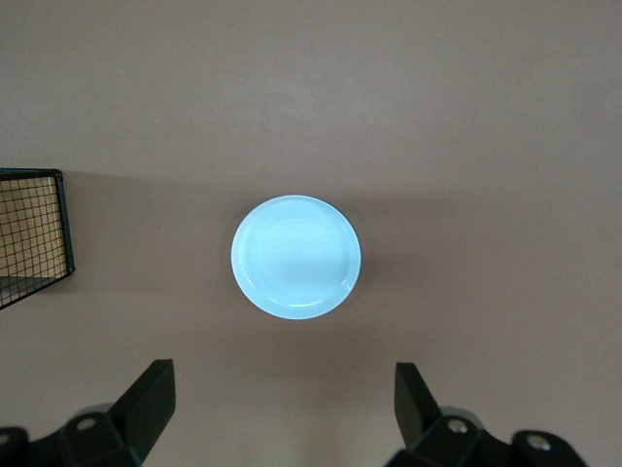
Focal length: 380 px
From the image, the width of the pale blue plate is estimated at 0.185 m.
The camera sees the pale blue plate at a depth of 0.551 m.
